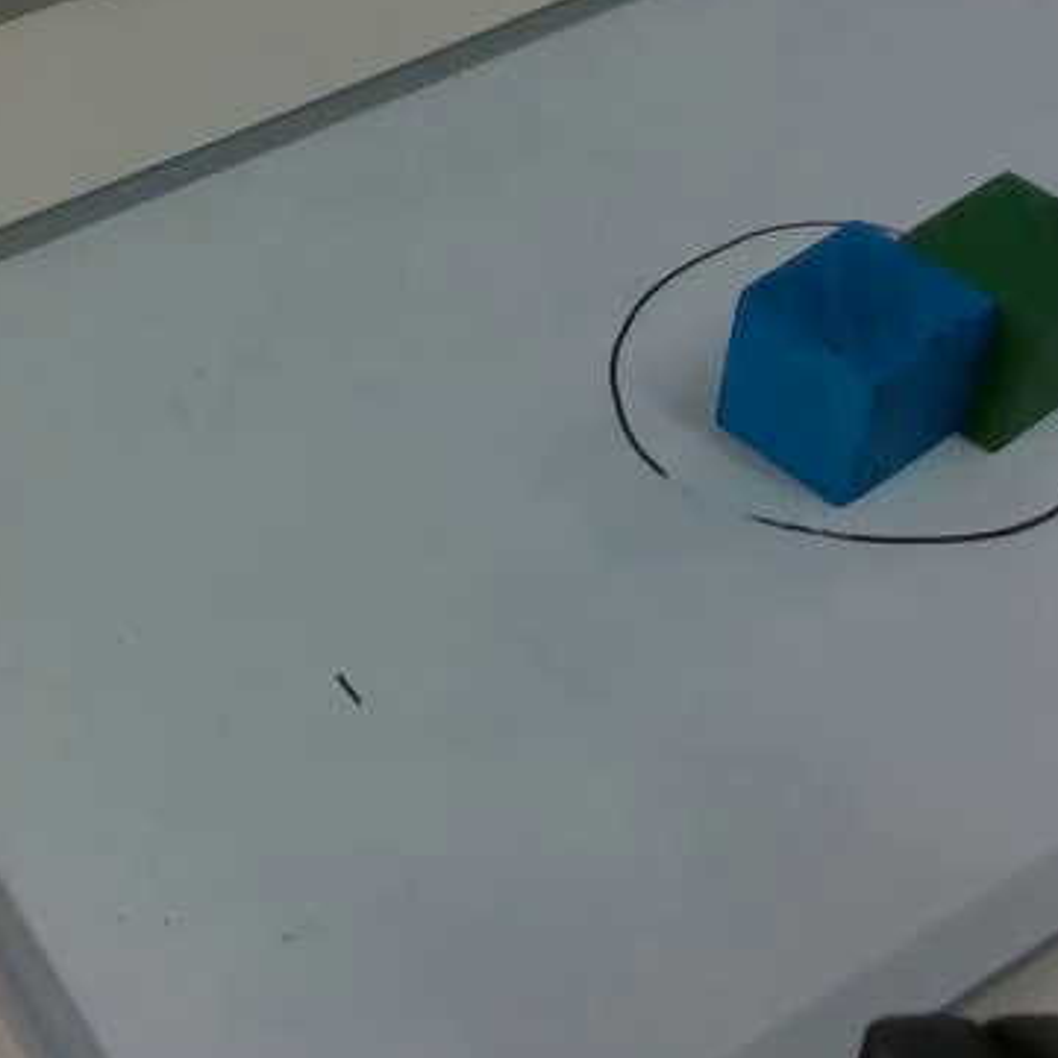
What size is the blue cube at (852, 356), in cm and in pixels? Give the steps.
Actual size ≈ 6.7 cm
Opposite edges: (785, 467), (915, 254)
Size in pixels = √((915 − 785)² + (467 − 254)²) = 250 px
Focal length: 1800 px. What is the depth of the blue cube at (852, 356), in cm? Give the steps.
Depth = focal length × actual size ÷ size in pixels = 1800 × 6.7 ÷ 250 = 48.2 cm
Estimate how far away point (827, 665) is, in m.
0.483
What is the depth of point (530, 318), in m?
0.583
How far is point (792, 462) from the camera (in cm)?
52.3
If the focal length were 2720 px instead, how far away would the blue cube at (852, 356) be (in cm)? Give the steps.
Depth = focal length × actual size ÷ size in pixels = 2720 × 6.7 ÷ 250 = 72.9 cm
